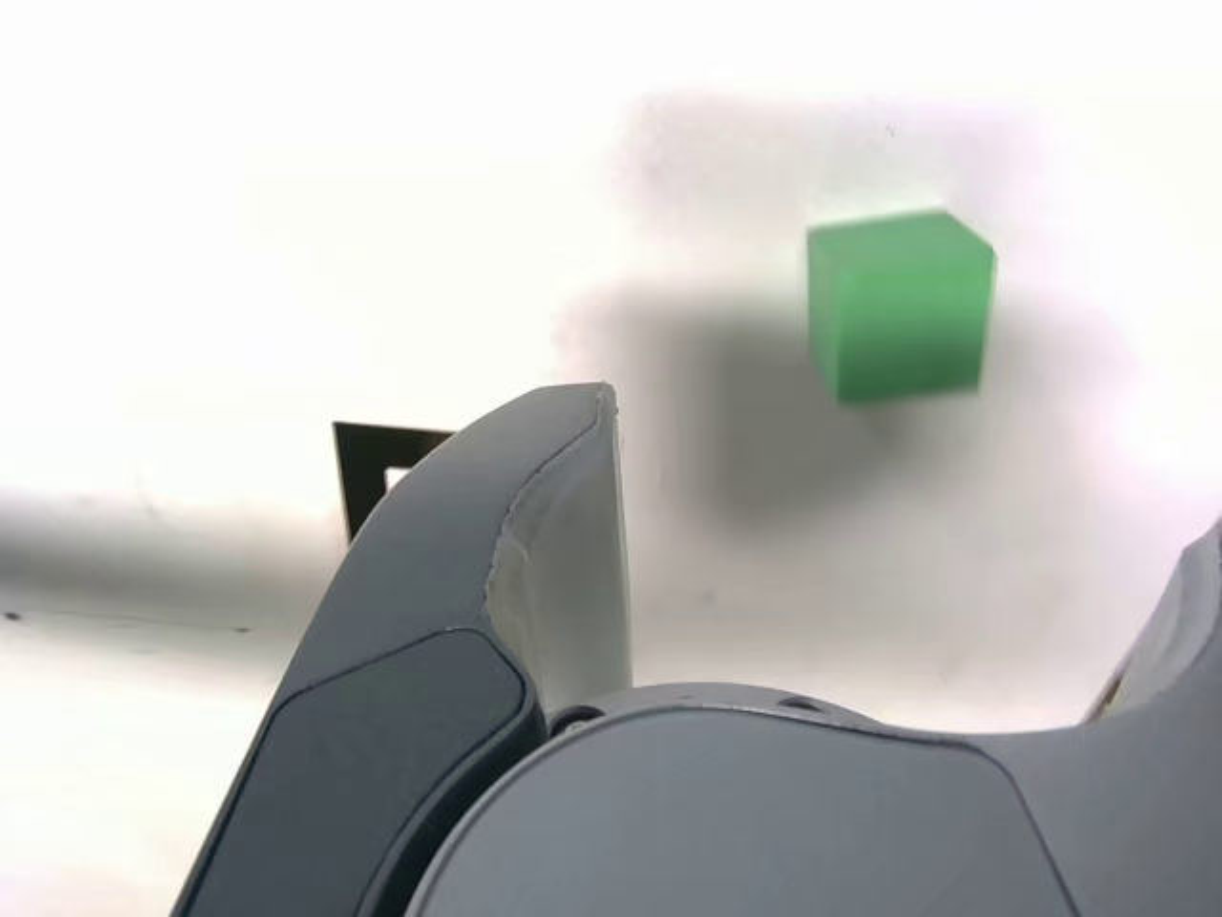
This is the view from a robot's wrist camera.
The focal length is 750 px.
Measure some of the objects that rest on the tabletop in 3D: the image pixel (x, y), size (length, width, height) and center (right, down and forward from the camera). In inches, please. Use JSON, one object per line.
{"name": "green cube", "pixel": [900, 304], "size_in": [1.6, 1.5, 1.7], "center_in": [3.0, -1.8, 8.3]}

